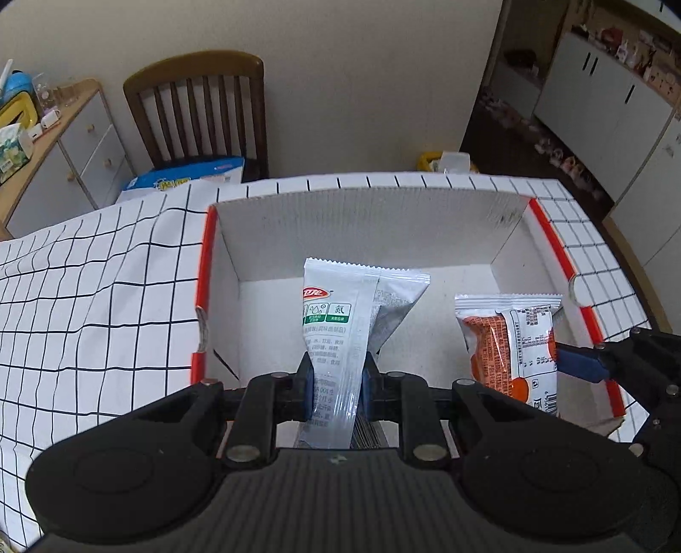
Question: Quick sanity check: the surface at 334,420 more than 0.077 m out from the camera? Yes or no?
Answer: Yes.

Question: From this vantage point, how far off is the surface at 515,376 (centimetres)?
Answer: Measured from the camera, the surface at 515,376 is 15.7 cm away.

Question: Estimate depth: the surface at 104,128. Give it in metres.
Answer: The distance between the lens and the surface at 104,128 is 0.705 m.

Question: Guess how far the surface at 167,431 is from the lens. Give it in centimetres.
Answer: Seen from the camera, the surface at 167,431 lies at a depth of 6.1 cm.

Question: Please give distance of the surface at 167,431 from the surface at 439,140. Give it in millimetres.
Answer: distance from the surface at 167,431 to the surface at 439,140 is roughly 1330 mm

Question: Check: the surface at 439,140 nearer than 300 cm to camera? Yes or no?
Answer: Yes.

